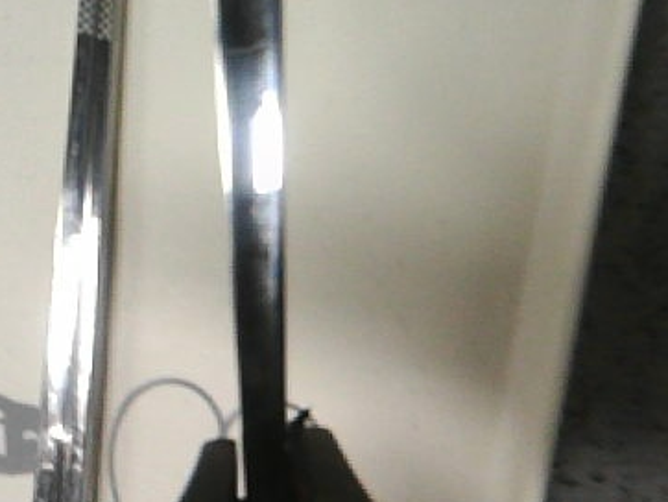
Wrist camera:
Operator: What's the distance from my viewpoint to the surface at 469,95? Give it in centimetres.
Robot: 17.2 centimeters.
Operator: Between the surface at 451,473 and the surface at 98,501, how far is it? Give it in centimetres.
Robot: 7.7 centimeters.
Operator: Range to the surface at 98,501? Give it in centimetres.
Robot: 19.6 centimeters.
Operator: What distance is the surface at 347,477 from the camera at? Give it in centimetres.
Robot: 10.1 centimeters.
Operator: Quick one: depth of the surface at 124,373? Give it in centimetres.
Robot: 19.1 centimeters.
Operator: Check the photo: how much farther is the surface at 547,8 than the surface at 275,429? Give it in centimetres.
Robot: 6.0 centimeters.
